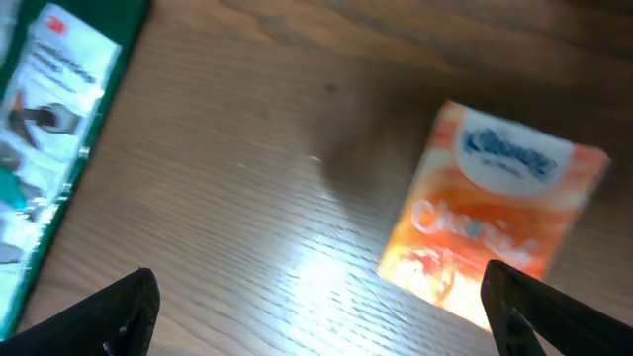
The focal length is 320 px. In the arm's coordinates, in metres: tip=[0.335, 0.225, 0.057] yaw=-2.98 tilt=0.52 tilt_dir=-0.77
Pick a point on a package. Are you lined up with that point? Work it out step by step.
Package: at (506, 178)
Spot straight below the gripper: (357, 245)
Gap right in the picture ≈ 0.057 m
Gap up in the picture ≈ 0.034 m
Picture right, in the arm's axes = (cos(yaw), sin(yaw)) = (cos(-2.98), sin(-2.98)) = (-0.987, -0.161)
Picture up, in the arm's axes = (-sin(yaw), cos(yaw)) = (0.161, -0.987)
Move = gap right × picture right + gap up × picture up = 0.057 × (-0.987, -0.161) + 0.034 × (0.161, -0.987) = (-0.051, -0.043) m
Target = tip + move = (0.335, 0.225) + (-0.051, -0.043) = (0.284, 0.182) m
Distance to move = √((-0.051)² + (-0.043)²) = 0.067 m
Lined up (within 0.02 m)? 0.067 ≥ 0.02, so no
